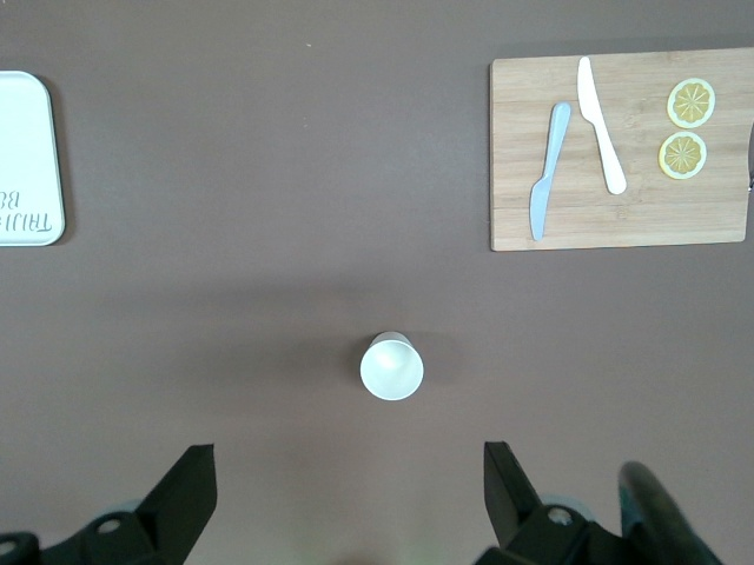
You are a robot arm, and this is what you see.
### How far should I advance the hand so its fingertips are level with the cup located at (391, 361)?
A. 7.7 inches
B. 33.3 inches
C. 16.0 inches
C

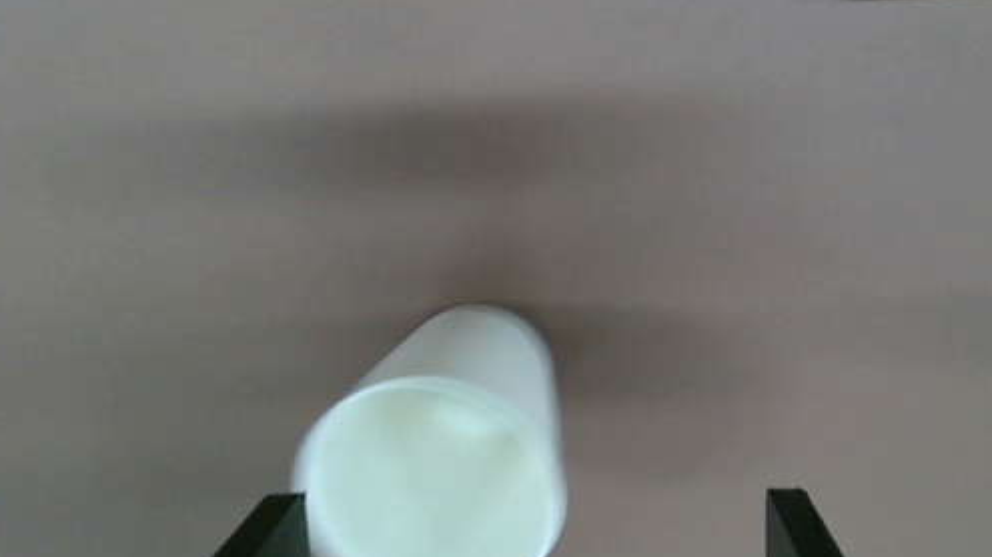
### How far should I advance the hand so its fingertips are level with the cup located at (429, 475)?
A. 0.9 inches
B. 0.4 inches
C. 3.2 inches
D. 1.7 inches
C

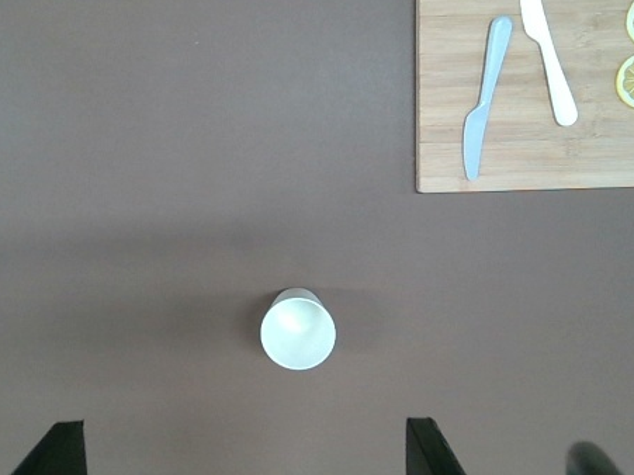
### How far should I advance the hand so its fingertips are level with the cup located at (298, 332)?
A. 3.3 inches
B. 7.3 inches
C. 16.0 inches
C

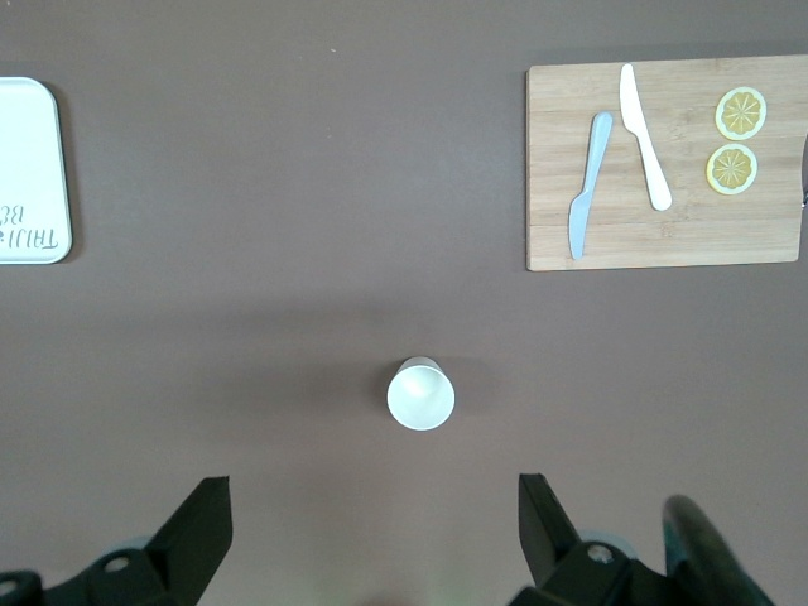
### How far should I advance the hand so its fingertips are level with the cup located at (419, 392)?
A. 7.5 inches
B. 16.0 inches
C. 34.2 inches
B

